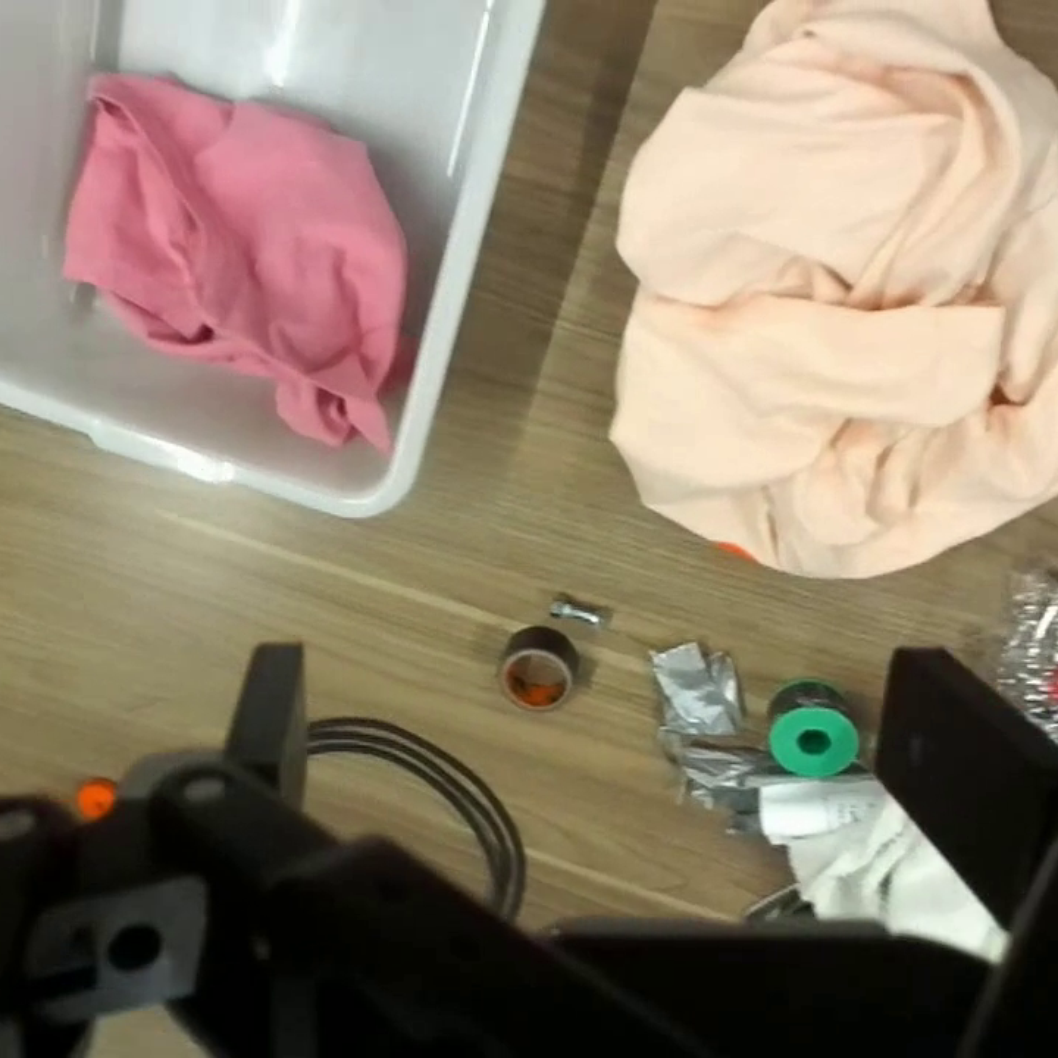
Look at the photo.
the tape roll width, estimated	2 inches
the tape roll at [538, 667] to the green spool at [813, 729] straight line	7 inches
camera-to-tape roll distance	27 inches
